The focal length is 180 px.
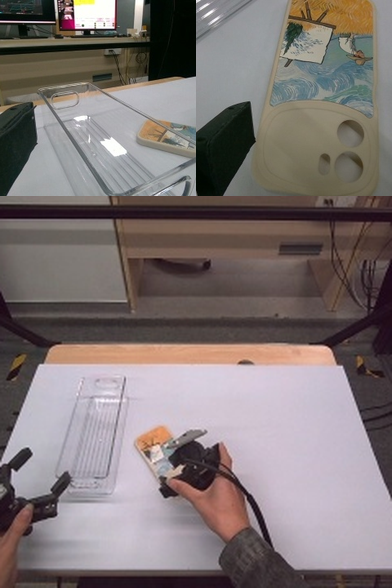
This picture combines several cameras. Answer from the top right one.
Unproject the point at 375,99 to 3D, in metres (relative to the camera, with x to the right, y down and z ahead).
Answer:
(0.064, 0.002, 0.134)

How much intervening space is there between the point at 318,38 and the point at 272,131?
9.0 centimetres

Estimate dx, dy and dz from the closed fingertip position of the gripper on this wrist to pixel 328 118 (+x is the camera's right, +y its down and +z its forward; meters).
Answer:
(0.005, 0.009, 0.022)

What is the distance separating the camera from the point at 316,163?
122mm

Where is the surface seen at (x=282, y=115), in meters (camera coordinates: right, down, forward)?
(-0.009, 0.013, 0.136)

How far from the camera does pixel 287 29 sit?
0.531 feet

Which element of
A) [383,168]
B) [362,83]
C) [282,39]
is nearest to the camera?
[383,168]

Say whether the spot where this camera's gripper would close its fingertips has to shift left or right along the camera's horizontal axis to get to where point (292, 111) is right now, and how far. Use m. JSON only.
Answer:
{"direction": "left", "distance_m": 0.023}

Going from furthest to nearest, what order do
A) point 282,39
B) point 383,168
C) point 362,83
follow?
1. point 282,39
2. point 362,83
3. point 383,168

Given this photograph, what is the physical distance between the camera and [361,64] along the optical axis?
145 mm

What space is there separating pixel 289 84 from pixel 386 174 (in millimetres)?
97

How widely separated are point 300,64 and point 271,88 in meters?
0.03

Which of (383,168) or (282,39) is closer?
(383,168)

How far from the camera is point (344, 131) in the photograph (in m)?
0.13

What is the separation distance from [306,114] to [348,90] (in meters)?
0.04

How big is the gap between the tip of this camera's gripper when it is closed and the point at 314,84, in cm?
3.7

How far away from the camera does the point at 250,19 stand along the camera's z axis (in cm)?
17.1

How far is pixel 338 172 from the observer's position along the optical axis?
11.9 centimetres

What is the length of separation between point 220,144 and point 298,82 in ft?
0.29

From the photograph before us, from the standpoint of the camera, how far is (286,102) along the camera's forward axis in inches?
5.50

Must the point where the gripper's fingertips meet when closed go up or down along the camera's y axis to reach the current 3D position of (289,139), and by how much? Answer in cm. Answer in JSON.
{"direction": "down", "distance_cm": 2.3}

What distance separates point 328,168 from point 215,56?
0.13 metres

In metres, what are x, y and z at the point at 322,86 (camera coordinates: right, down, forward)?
(0.024, -0.010, 0.142)

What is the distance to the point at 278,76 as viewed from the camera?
148 mm

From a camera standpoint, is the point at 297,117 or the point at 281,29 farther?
the point at 281,29

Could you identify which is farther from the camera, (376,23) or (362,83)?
(376,23)

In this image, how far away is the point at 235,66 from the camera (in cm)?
15.4
